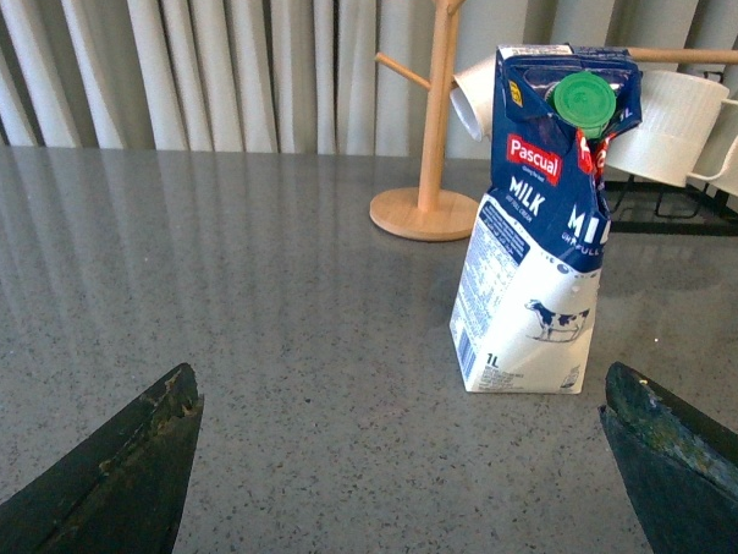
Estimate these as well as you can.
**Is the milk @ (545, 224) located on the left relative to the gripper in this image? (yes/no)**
no

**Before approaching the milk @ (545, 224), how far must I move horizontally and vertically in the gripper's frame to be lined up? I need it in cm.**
Shift 9.2cm to the right and 3.6cm down.

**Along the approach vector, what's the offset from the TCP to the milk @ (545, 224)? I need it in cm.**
15.1cm from the fingertips.

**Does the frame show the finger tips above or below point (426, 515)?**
The finger tips appear above point (426, 515) in the frame.

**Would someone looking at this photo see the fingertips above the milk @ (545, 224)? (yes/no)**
No.

